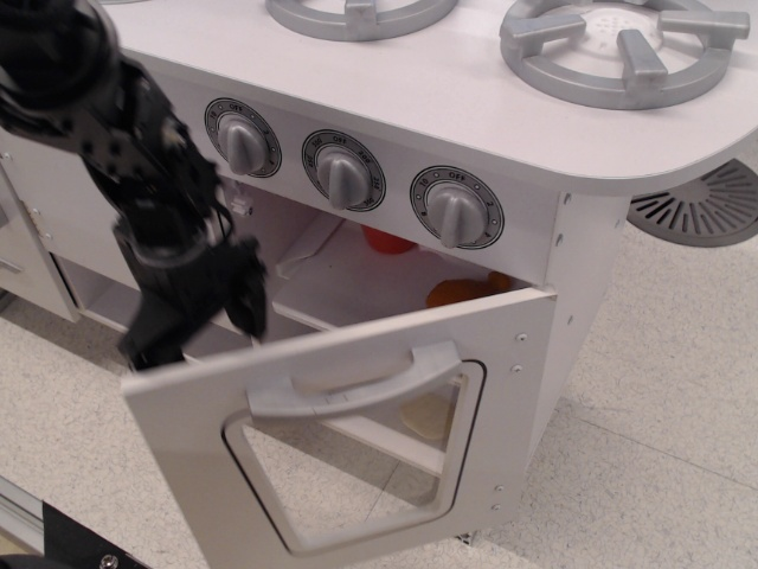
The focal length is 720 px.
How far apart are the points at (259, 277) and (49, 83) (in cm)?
20.6
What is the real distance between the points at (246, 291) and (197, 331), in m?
0.038
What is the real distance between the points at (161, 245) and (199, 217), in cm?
2.5
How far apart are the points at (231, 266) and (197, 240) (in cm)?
5.1
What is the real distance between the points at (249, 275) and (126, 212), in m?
0.100
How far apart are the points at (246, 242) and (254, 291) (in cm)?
3.0
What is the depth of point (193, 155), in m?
0.349
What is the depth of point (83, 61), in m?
0.250
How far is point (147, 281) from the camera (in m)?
0.408
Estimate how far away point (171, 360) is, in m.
0.404
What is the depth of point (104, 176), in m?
0.345
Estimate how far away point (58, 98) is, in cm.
25.4
